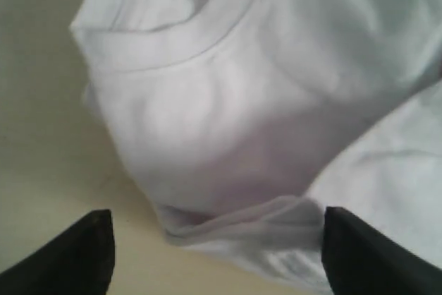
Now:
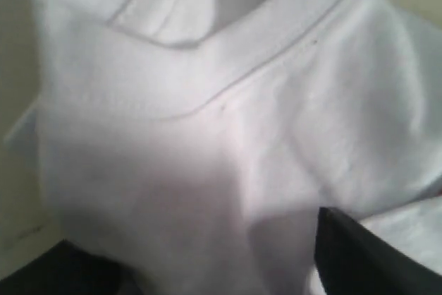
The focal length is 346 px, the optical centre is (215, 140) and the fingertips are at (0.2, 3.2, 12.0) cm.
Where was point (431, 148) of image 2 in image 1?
[400, 44]
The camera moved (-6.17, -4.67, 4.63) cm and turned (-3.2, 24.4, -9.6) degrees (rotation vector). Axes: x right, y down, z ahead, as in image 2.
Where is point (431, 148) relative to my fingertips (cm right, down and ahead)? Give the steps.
Match in image 1: (400, 44)
Lens distortion: small
With the camera's turn undone = (400, 44) rotated by (3.2, -24.4, 9.6) degrees = (252, 53)
Parallax in x = 252 - 431 = -179 px
Pixels from centre = 252 - 215 = 37 px
Depth = (focal length × move right - pixels from centre × move ahead) / parallax = (346 × (-6.17) - 37 × 4.63) / (-179) = (-2134.82 - 171.31) / (-179) = -2306.13 / (-179) = 12.9 cm
Right of the camera = (x - centre x) × depth / focal length = (431 - 215) × 12.9 / 346 = 8.1 cm
Down from the camera = (y - centre y) × depth / focal length = (148 - 140) × 12.9 / 346 = 0.3 cm
From the fingertips = (right, down, depth) - fingertips = (8.1, 0.3, 12.9) - (0.2, 3.2, 12.0) = (7.9, -2.9, 0.9) cm
If I closed now, would that point be between the fingertips? no
